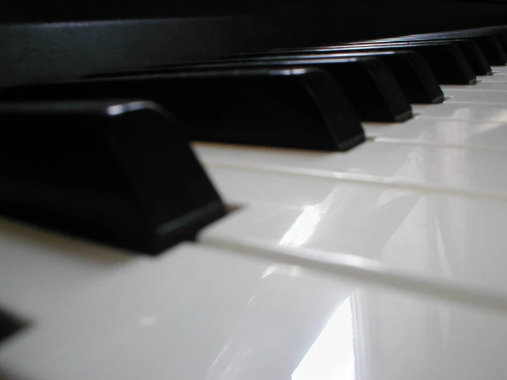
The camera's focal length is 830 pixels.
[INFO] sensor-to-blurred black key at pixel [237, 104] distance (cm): 15.3
